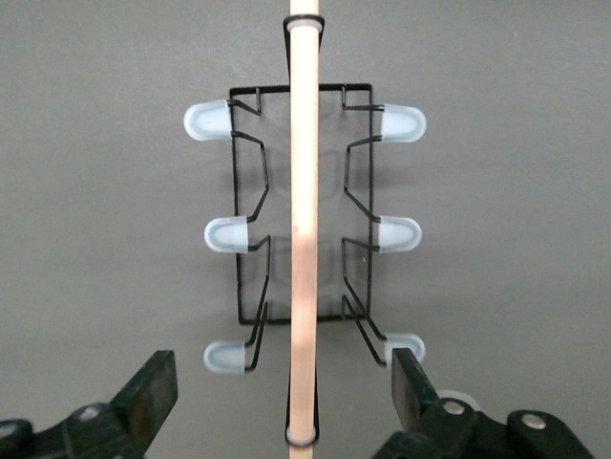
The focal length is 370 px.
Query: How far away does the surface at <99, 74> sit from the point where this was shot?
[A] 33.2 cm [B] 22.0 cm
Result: [A]
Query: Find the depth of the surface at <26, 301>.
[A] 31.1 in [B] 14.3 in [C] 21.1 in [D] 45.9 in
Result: [B]
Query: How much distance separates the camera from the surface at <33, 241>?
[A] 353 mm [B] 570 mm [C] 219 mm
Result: [A]
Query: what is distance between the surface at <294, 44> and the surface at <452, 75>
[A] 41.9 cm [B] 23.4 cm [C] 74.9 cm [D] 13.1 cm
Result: [B]
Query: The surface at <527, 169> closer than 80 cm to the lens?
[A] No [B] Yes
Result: [B]
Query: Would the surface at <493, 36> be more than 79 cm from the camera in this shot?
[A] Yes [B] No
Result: [B]
